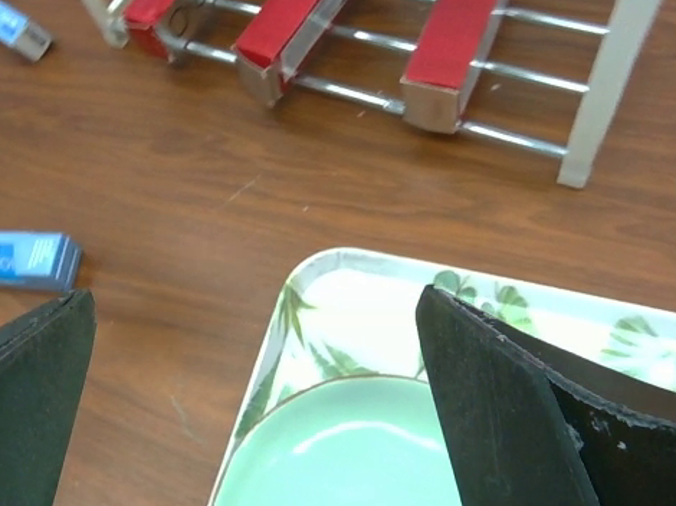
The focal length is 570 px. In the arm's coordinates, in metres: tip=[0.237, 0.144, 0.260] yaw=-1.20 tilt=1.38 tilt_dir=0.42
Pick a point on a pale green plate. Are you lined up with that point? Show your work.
Pale green plate: pixel (341, 482)
Where the gripper would land, going straight down: (352, 437)
Error right in the picture ≈ -0.009 m
Error up in the picture ≈ -0.026 m
Picture right, in the arm's axes = (cos(yaw), sin(yaw)) = (cos(-1.20), sin(-1.20)) = (0.362, -0.932)
Picture up, in the arm's axes = (-sin(yaw), cos(yaw)) = (0.932, 0.362)
Move = error right × picture right + error up × picture up = -0.009 × (0.362, -0.932) + (-0.026) × (0.932, 0.362) = (-0.027, -0.001) m
Target = tip + move = (0.237, 0.144) + (-0.027, -0.001) = (0.210, 0.143) m
Length of the move = √((-0.027)² + (-0.001)²) = 0.027 m
Lined up (within 0.02 m)? 0.027 ≥ 0.02, so no
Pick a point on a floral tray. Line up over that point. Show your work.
Floral tray: pixel (341, 322)
Where the gripper would land, going straight down: (352, 437)
Error right in the picture ≈ -0.003 m
Error up in the picture ≈ 0.077 m
Picture right, in the arm's axes = (cos(yaw), sin(yaw)) = (cos(-1.20), sin(-1.20)) = (0.362, -0.932)
Picture up, in the arm's axes = (-sin(yaw), cos(yaw)) = (0.932, 0.362)
Move = error right × picture right + error up × picture up = -0.003 × (0.362, -0.932) + 0.077 × (0.932, 0.362) = (0.071, 0.031) m
Target = tip + move = (0.237, 0.144) + (0.071, 0.031) = (0.308, 0.175) m
Length of the move = √(0.071² + 0.031²) = 0.077 m
Lined up to begin with (within 0.02 m)? 0.077 ≥ 0.02, so no
